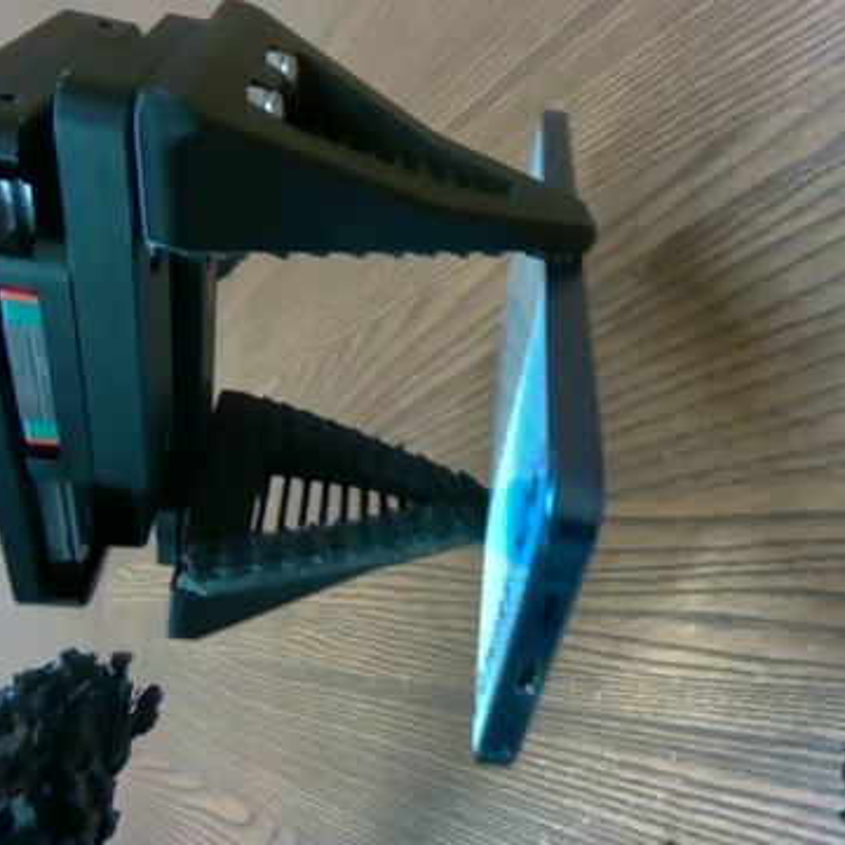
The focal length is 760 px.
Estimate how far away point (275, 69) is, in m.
0.130
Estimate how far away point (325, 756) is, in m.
0.413
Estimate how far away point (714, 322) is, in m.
0.254
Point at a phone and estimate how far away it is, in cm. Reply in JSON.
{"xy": [545, 454], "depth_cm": 10.5}
